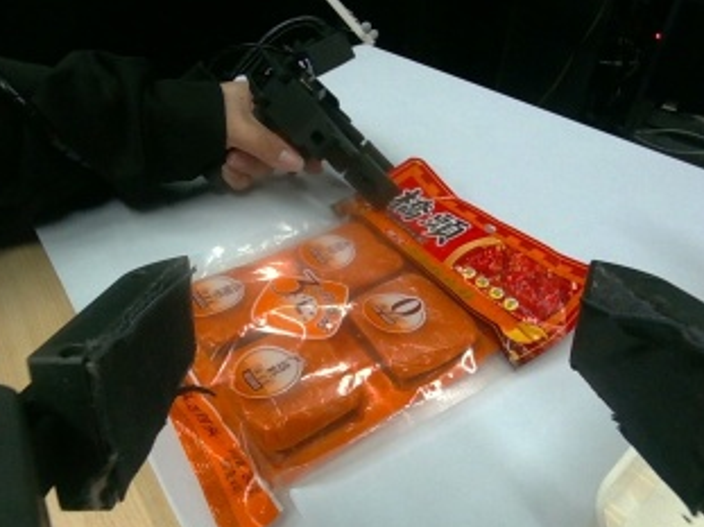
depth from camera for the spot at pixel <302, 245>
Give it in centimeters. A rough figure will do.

The depth is 33 centimeters.

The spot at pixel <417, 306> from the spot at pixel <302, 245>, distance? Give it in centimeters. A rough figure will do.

Estimated: 9 centimeters.

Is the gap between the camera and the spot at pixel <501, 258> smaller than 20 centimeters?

No.

